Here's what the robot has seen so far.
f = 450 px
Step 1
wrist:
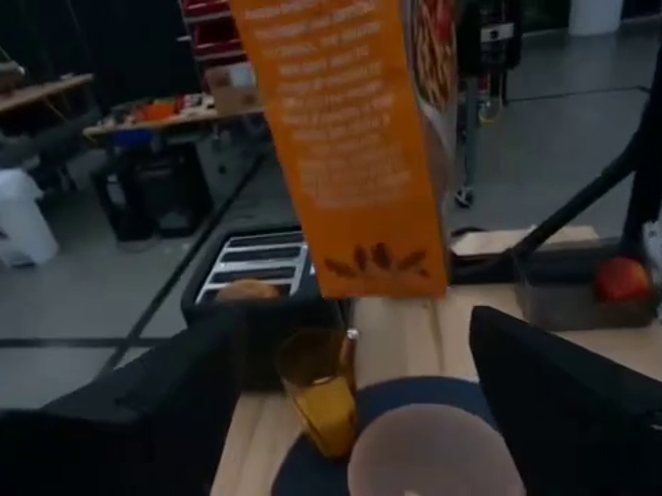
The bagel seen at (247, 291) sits 2 feet from the camera.
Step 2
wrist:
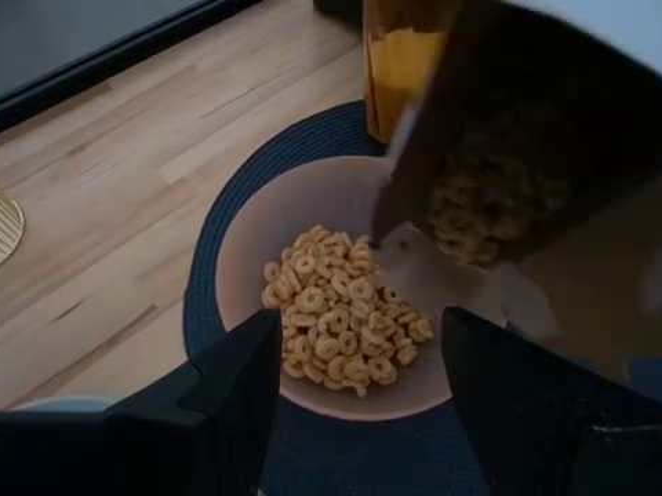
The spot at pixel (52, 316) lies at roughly 1 foot from the camera.
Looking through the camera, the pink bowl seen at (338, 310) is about 1 foot away.
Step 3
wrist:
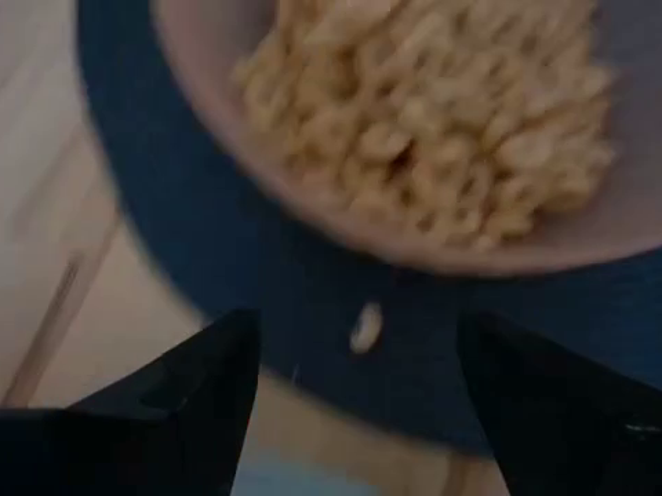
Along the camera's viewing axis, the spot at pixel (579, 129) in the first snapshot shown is 13 feet out.
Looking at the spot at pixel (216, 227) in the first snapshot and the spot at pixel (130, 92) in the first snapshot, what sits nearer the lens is the spot at pixel (216, 227) in the first snapshot.
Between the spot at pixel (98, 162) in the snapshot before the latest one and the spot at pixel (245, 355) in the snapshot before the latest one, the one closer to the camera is the spot at pixel (245, 355) in the snapshot before the latest one.
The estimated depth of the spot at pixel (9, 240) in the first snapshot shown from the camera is 10 feet.
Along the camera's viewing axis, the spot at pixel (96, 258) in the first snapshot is 10 feet out.
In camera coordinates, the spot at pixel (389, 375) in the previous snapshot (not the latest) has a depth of 1 foot.
